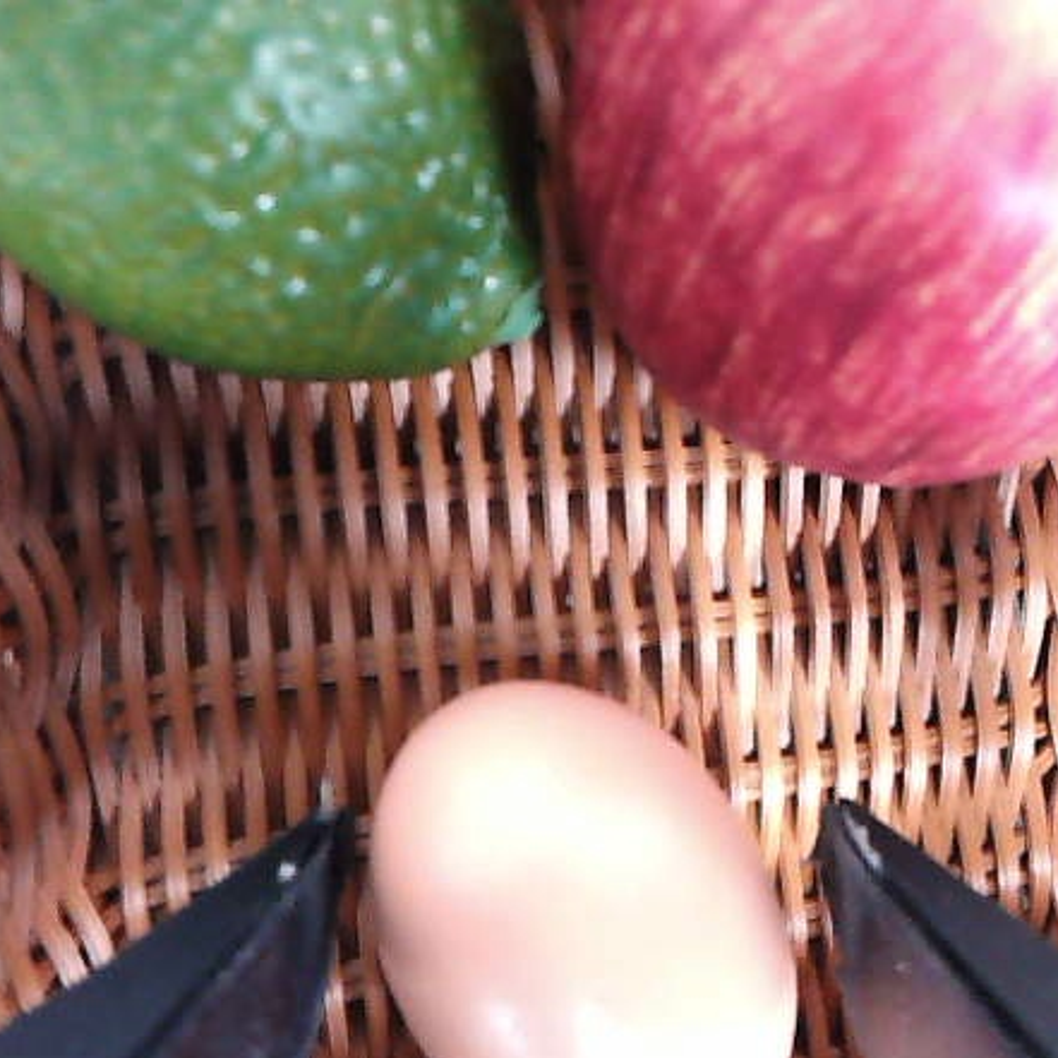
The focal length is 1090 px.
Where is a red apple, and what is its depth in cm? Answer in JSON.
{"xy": [905, 238], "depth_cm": 7.7}
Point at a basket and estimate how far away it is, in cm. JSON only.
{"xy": [137, 610], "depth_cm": 13.7}
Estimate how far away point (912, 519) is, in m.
0.149
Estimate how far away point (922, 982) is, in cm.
9.5
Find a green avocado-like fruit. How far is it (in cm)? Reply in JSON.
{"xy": [269, 185], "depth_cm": 9.0}
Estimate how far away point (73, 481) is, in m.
0.134
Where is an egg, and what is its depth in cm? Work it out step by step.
Pixel: (591, 960)
Opposite edges: (375, 916), (783, 916)
Size in the image = 783 - 375 = 408 px
Real size ≈ 4.4 cm
Depth = focal length × real size / size in the image = 1090 × 4.4 / 408 = 11.8 cm
